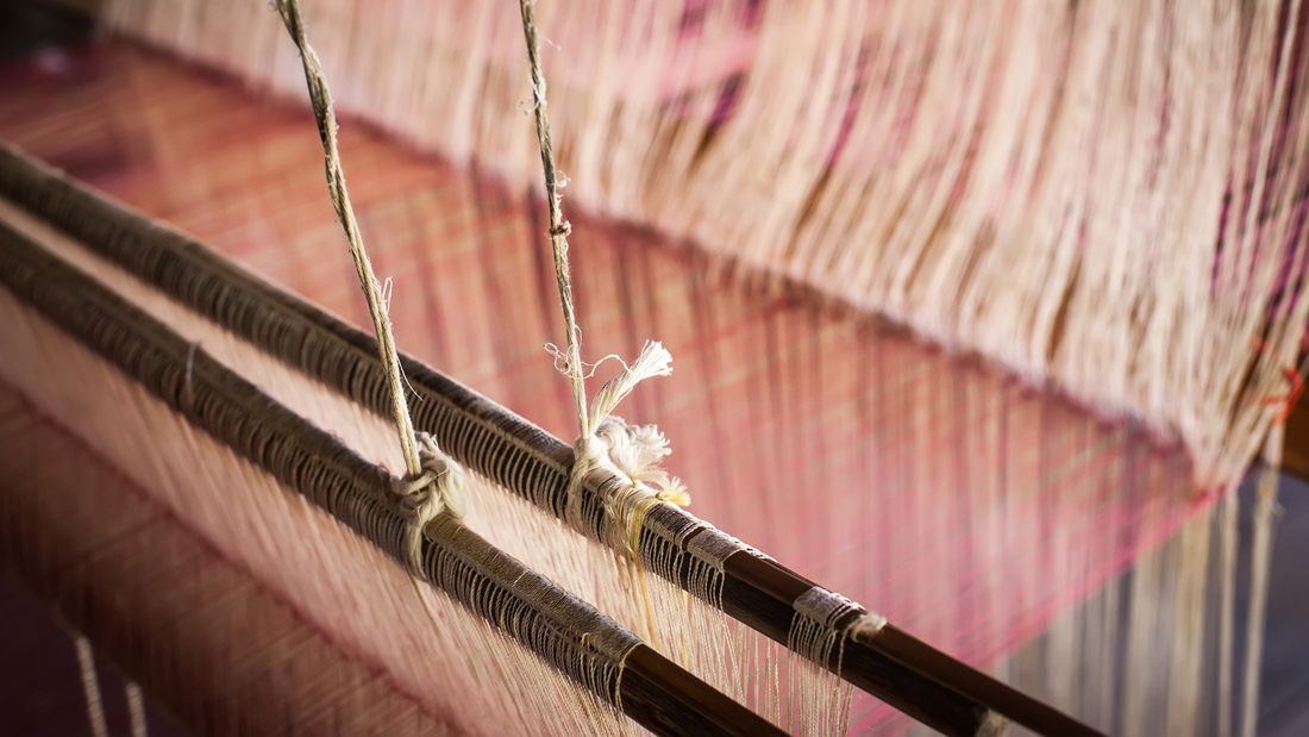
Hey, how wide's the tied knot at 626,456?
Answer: 3.2 centimetres
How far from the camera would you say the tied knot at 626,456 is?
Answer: 47.9 centimetres
